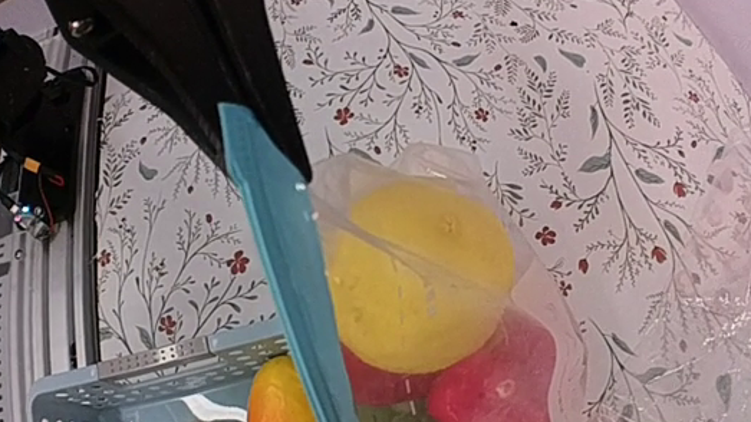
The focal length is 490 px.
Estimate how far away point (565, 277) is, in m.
0.358
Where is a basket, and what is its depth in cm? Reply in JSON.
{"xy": [101, 416], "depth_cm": 32.8}
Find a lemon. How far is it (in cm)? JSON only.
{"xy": [417, 297], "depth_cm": 16.5}
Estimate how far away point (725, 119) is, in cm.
41.0
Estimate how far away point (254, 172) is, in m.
0.082
